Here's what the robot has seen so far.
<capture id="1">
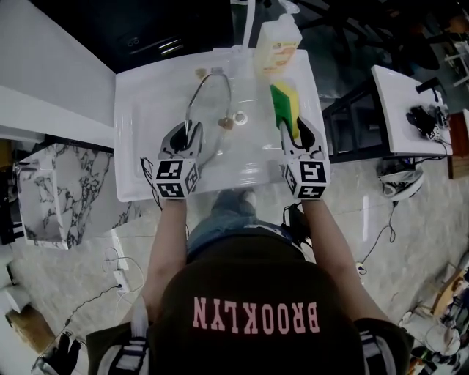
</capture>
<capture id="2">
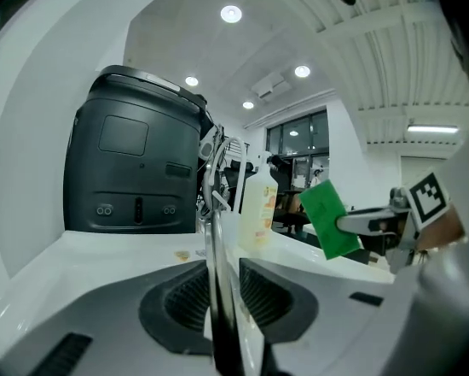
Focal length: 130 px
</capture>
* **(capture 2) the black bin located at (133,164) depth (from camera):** 35.8 cm
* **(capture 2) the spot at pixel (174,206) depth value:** 48.1 cm
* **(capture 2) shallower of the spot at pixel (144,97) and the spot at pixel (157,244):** the spot at pixel (157,244)
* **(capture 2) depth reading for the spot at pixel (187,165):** 52.7 cm
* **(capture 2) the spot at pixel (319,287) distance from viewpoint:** 4.8 cm
